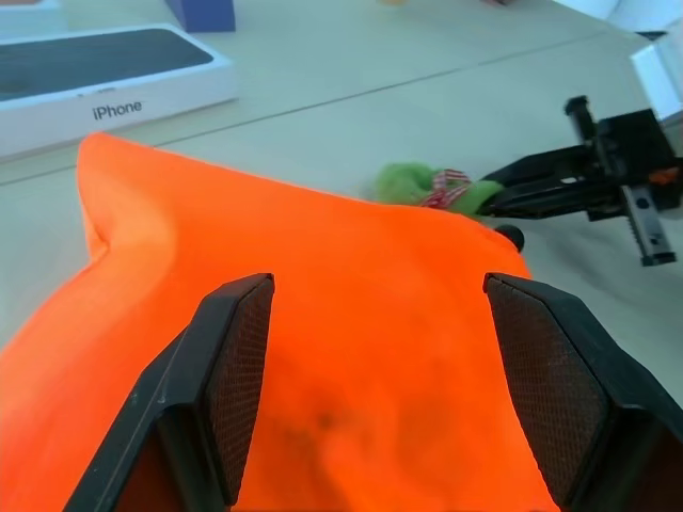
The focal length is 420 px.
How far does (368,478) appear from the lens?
12.3 centimetres

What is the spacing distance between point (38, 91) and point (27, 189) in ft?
0.203

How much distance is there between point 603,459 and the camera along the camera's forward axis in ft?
0.204

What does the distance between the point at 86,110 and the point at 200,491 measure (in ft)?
0.831

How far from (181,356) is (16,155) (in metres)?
0.235

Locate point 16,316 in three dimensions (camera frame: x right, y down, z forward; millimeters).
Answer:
(-124, 23, 161)

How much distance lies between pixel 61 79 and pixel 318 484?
0.873 ft

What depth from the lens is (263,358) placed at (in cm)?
9.4

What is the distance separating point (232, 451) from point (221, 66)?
0.947 feet

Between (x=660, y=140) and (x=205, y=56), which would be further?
(x=205, y=56)

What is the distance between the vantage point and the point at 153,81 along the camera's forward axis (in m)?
0.266

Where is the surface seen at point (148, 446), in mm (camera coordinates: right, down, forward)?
(-25, 25, 56)

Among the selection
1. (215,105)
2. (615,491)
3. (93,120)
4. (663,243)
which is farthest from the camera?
(215,105)

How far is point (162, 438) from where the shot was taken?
2.29 inches

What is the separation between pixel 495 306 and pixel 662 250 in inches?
6.24

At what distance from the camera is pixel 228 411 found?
69 mm

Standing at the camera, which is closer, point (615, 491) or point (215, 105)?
point (615, 491)

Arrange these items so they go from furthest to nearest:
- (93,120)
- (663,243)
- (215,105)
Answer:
(215,105) → (93,120) → (663,243)

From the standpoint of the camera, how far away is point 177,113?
28.9cm

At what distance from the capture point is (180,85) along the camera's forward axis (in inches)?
11.06

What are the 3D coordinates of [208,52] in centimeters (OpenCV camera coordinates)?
(-9.6, -15.0, 30.8)

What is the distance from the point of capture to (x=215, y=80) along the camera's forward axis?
11.71 inches

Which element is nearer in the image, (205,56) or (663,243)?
(663,243)
